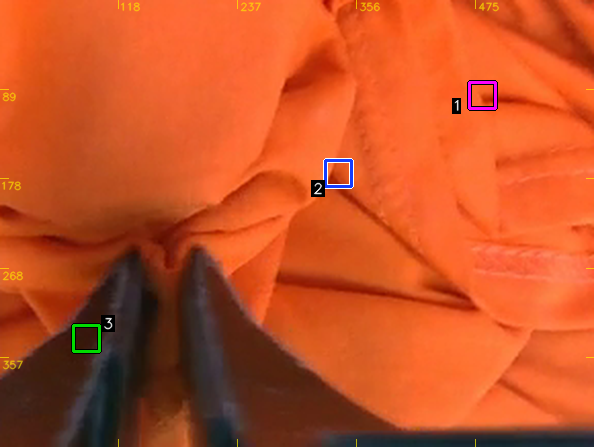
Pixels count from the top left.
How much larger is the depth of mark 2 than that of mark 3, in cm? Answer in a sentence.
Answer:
Compared with mark 3, mark 2 is farther from the lens by 7 cm.
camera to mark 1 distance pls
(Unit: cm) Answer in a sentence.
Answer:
The camera sees mark 1 at a depth of 19 cm.
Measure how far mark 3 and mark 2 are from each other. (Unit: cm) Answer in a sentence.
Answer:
Measured in 3D, the distance from mark 3 to mark 2 is 9 cm.
